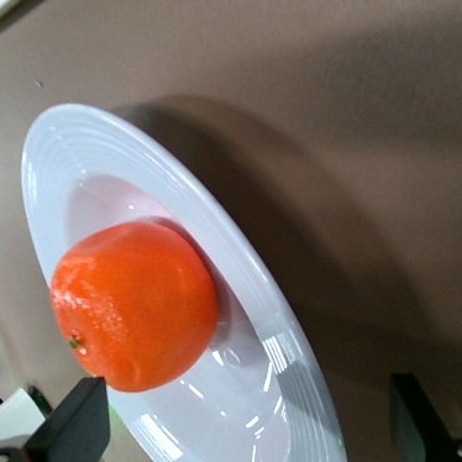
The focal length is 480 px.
Distance (the plate near (245, 428), the orange near (135, 305)) = 4 in
greater camera distance (the plate near (245, 428), the orange near (135, 305)) = the plate
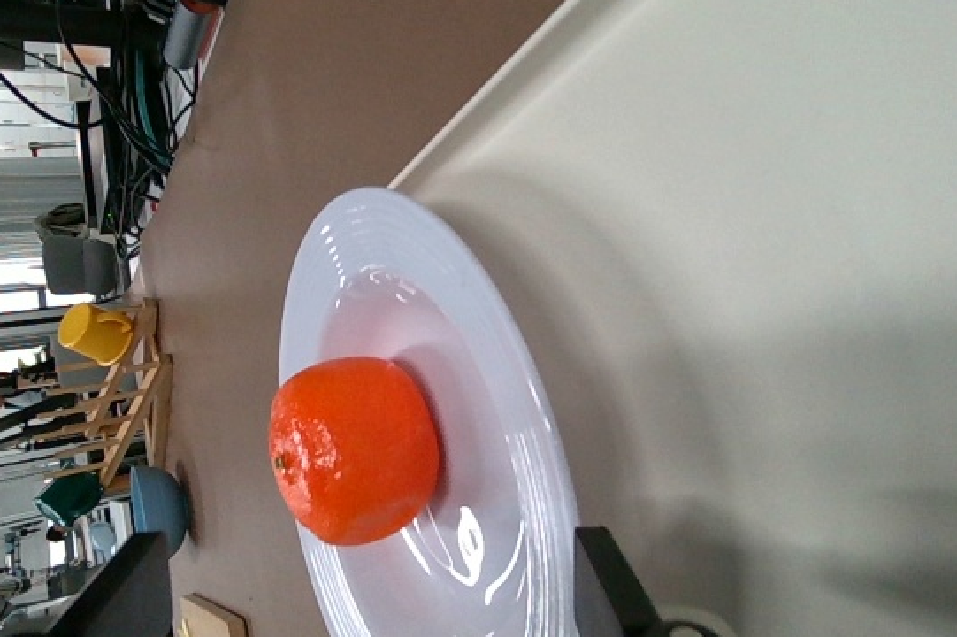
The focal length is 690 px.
Distance (the blue bowl near (160, 508), the orange near (352, 436)) = 28 in
greater camera distance (the orange near (352, 436), the blue bowl near (160, 508)) = the blue bowl
